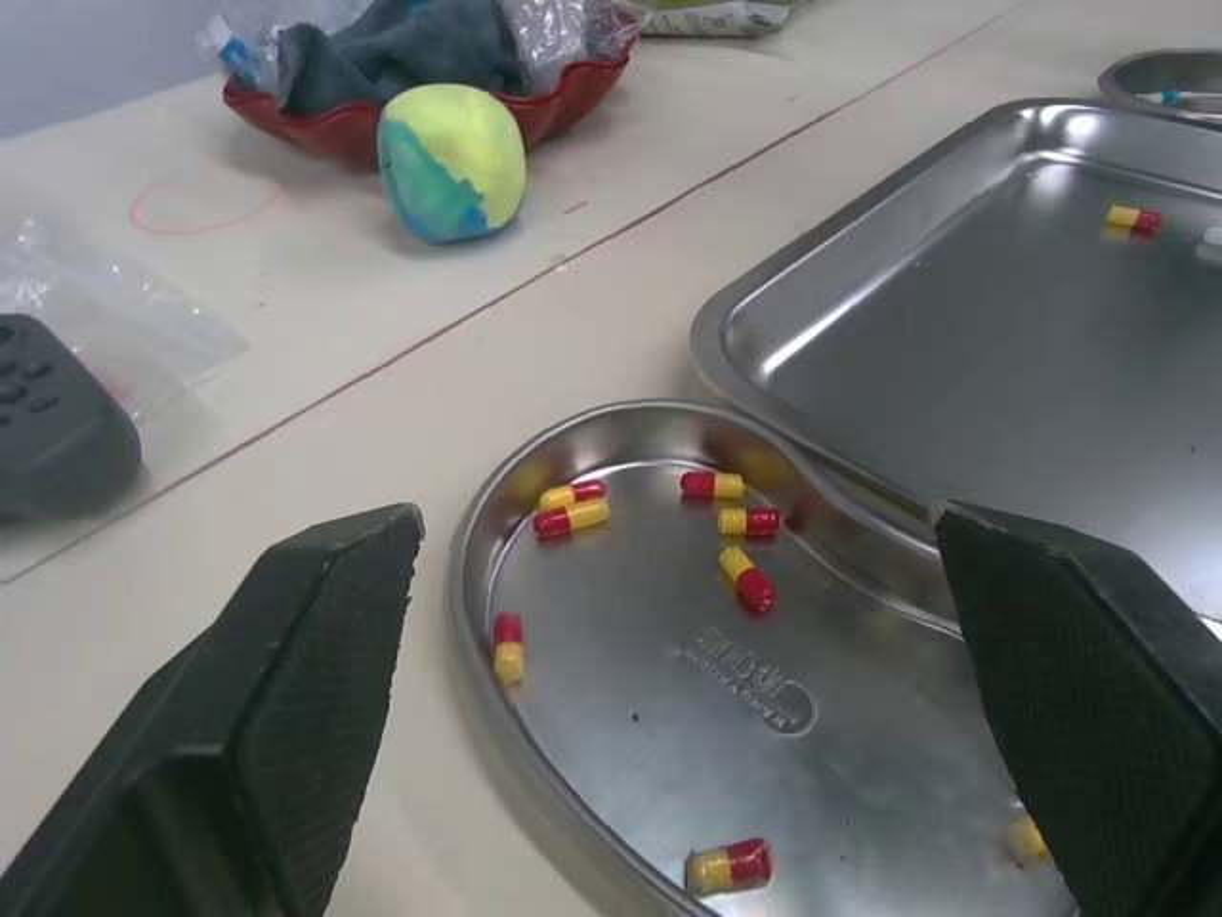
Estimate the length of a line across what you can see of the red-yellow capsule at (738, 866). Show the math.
True span ≈ 1.8 cm
Edge pixels: (686, 877), (770, 860)
Span in pixels = √((770 − 686)² + (877 − 860)²) = 86 px
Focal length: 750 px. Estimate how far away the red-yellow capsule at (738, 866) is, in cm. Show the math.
Depth = focal length × true span ÷ span in pixels = 750 × 1.8 ÷ 86 = 15.7 cm
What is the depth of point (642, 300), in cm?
30.9
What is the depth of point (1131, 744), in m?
0.064
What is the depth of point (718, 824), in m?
0.164
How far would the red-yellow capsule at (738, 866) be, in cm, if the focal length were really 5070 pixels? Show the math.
Depth = focal length × true span ÷ span in pixels = 5070 × 1.8 ÷ 86 = 106.1 cm
